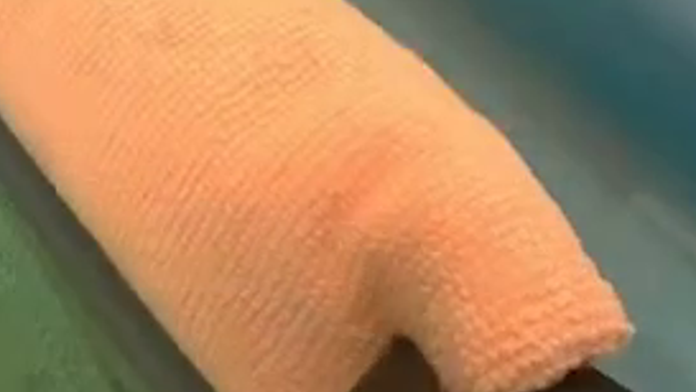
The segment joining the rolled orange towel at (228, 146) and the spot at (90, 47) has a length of 0.032 meters.
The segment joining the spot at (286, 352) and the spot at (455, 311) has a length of 0.031 meters.
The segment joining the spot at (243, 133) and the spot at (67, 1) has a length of 0.041 meters.
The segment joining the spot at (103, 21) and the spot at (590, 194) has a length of 0.102 meters.
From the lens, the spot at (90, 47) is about 0.135 meters away.
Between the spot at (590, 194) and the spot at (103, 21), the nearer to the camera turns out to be the spot at (103, 21).
